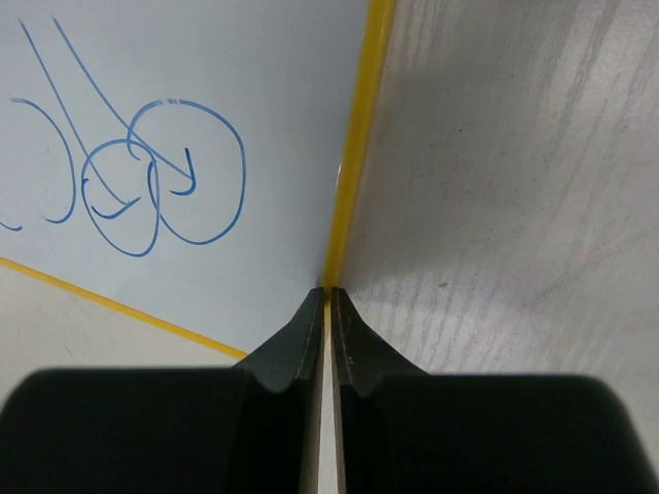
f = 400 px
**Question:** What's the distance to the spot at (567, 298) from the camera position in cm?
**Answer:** 12.5 cm

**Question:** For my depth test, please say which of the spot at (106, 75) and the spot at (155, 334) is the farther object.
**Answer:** the spot at (155, 334)

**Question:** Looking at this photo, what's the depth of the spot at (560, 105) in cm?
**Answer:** 9.9 cm

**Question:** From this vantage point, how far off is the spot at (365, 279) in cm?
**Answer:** 14.6 cm

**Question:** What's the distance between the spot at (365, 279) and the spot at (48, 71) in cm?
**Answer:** 13.7 cm

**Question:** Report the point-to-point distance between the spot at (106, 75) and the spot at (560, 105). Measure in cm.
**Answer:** 14.1 cm

